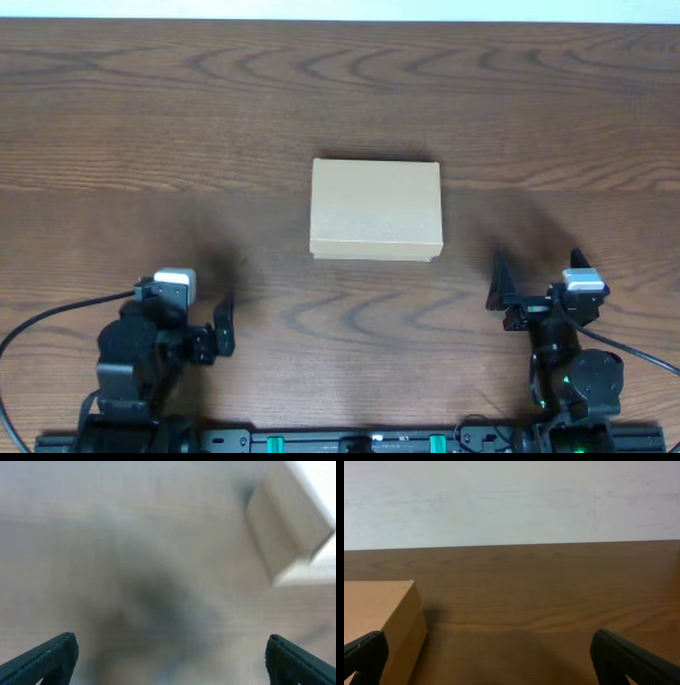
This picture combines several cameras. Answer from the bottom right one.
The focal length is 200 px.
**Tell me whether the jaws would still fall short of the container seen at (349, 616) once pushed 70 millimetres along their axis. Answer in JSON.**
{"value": true}

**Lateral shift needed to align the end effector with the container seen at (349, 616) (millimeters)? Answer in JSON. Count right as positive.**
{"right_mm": -149}

